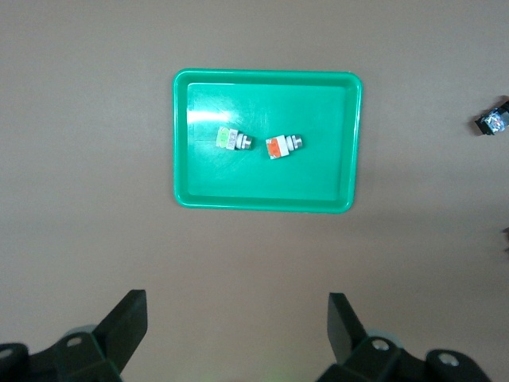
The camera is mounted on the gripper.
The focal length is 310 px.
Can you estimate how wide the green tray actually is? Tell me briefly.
For the green tray, the width is 337 mm.
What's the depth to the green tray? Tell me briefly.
From where the picture was taken, the green tray is about 575 mm away.
